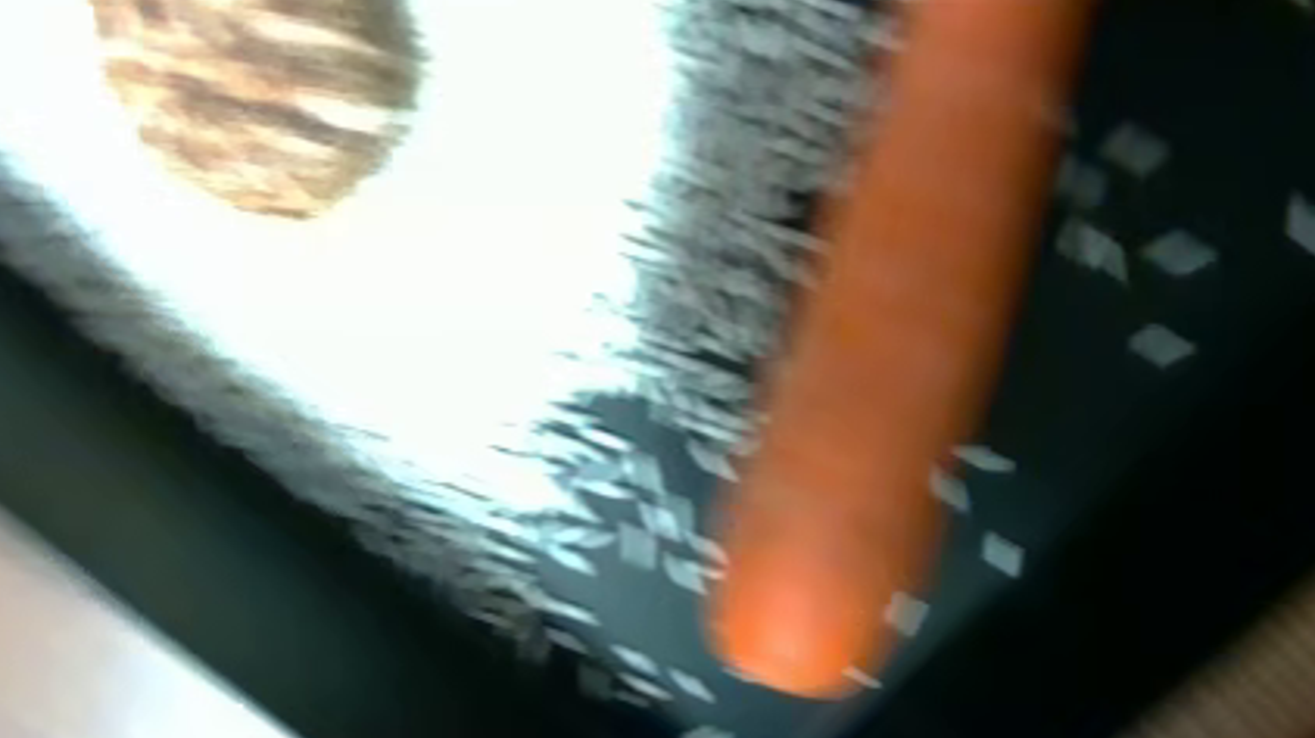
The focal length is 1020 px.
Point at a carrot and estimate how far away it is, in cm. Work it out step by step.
Location: (880, 384)
Edge pixels: (824, 257), (1010, 322)
Apparent span = √((1010 − 824)² + (322 − 257)²) = 197 px
True span ≈ 2.8 cm
Depth = focal length × true span / apparent span = 1020 × 2.8 / 197 = 14.5 cm
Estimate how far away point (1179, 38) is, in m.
0.148
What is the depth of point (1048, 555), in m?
0.170
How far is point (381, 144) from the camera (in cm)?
14.3
